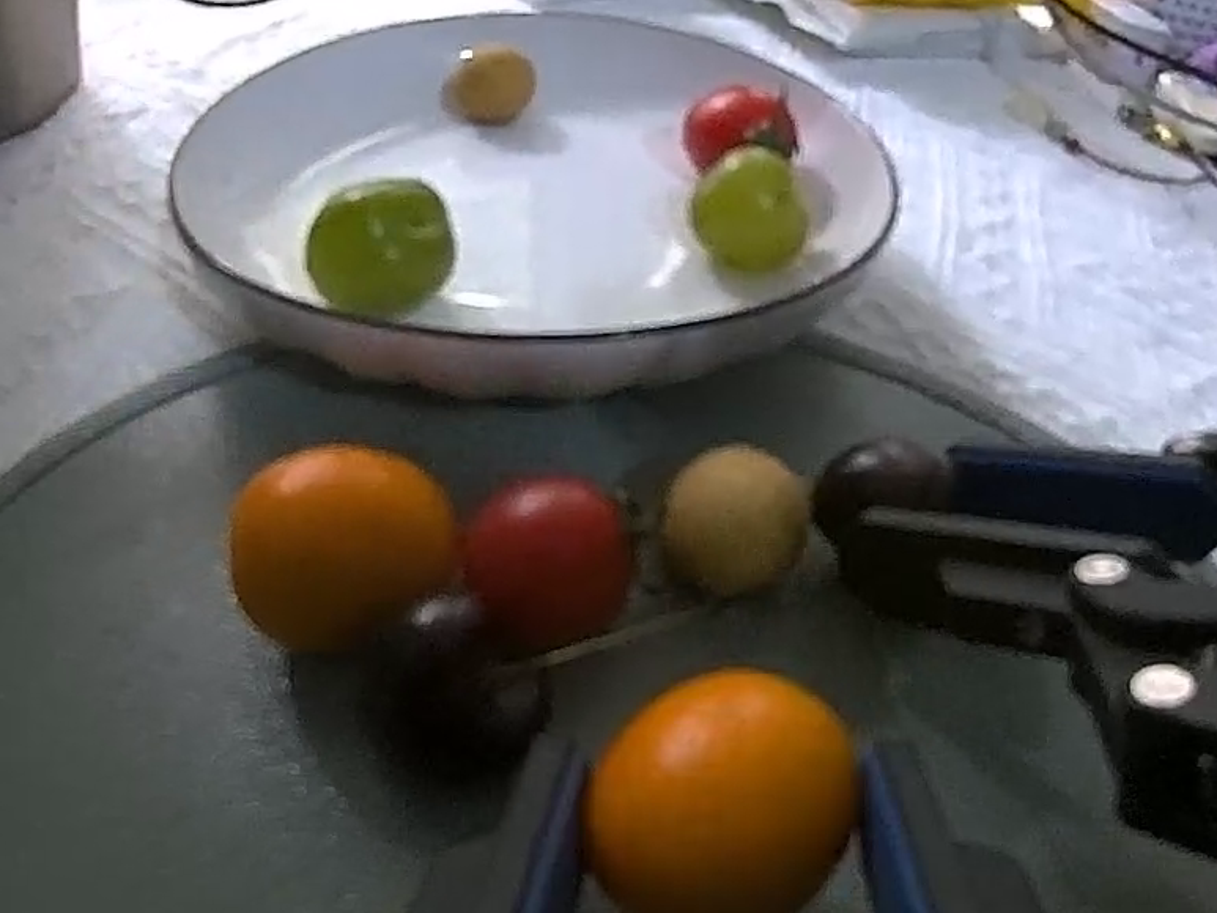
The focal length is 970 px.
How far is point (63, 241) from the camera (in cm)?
21.3
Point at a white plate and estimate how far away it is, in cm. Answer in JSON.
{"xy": [580, 285], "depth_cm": 21.7}
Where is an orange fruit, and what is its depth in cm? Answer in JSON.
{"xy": [720, 811], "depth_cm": 10.4}
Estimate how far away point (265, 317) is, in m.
0.165
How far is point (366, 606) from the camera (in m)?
0.137
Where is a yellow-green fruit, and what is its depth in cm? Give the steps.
Position in the image: (737, 513)
Edge pixels: (734, 444), (734, 595)
Span in the image = 595 − 444 = 151 px
True span ≈ 2.6 cm
Distance = focal length × true span ÷ span in the image = 970 × 2.6 ÷ 151 = 16.7 cm
